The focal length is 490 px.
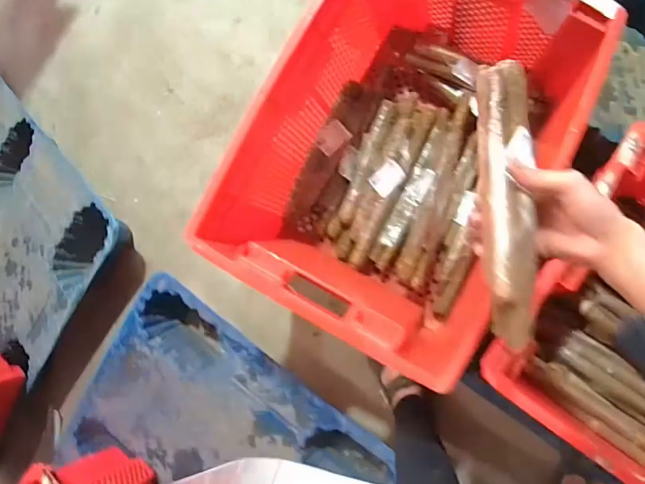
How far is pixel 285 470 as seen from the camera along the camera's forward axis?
419 millimetres

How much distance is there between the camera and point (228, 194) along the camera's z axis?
70.9 cm

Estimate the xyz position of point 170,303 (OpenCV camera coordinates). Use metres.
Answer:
(-0.355, 0.141, 1.096)

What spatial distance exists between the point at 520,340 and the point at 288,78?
505 millimetres

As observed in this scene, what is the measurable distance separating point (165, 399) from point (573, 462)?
0.943 metres

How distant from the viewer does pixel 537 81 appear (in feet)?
2.746

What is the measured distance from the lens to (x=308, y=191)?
0.882 m

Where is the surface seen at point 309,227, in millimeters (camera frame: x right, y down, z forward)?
(-25, -28, 962)

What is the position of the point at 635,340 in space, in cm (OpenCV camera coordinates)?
(24.9, 7.4, 32.5)

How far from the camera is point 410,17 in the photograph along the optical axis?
0.906m

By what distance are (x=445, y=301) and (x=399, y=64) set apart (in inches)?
18.84

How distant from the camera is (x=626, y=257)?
1.164 feet

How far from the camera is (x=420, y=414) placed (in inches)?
34.87

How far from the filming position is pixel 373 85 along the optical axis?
2.971ft

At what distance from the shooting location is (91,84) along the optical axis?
1308mm
